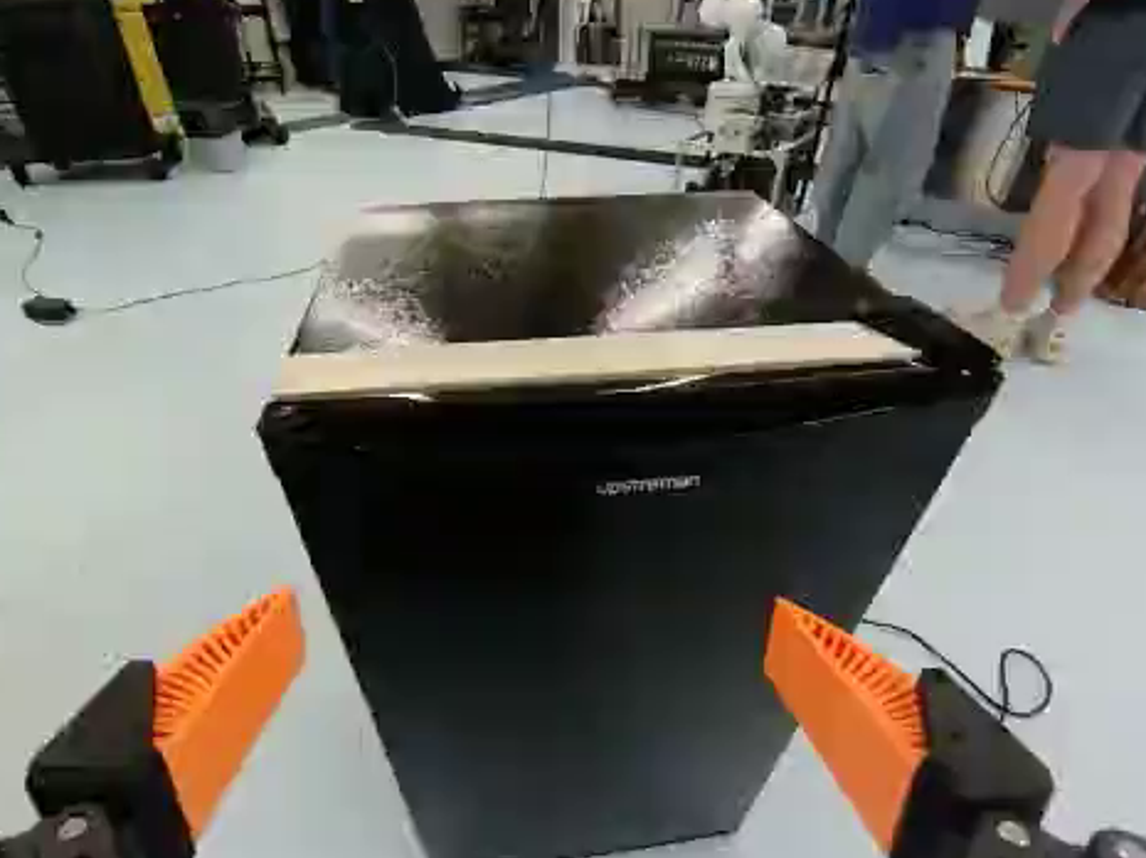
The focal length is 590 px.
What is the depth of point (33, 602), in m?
1.23
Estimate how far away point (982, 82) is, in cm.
218.0
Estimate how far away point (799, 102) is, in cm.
262.9
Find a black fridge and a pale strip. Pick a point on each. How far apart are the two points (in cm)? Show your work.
Black fridge: pixel (595, 681), depth ≈ 55.4 cm
Pale strip: pixel (595, 358), depth ≈ 39.4 cm
Difference across the image ≈ 27.1 cm
Depth difference = 55.4 - 39.4 = 16.0 cm
Total distance = sqrt(difference across the image^2 + depth difference^2) = sqrt(27.1^2 + 16.0^2) = 31.5 cm
